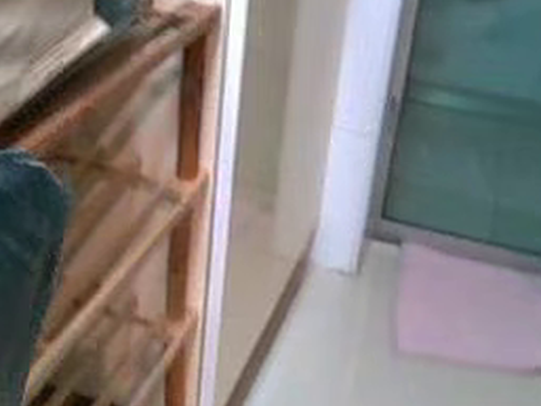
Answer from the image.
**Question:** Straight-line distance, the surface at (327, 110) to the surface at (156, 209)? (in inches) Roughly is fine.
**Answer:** Close to 19 in.

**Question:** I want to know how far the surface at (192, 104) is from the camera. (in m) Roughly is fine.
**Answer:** Roughly 0.83 m from the viewpoint.

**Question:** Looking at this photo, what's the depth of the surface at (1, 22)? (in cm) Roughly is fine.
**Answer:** Somewhere near 50 cm.

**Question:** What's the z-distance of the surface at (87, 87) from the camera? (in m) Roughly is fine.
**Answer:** Depth: 0.64 m.

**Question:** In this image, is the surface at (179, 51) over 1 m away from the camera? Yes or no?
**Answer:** No.

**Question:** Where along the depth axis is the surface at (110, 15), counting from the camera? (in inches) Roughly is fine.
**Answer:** The camera is 26 in from the surface at (110, 15).

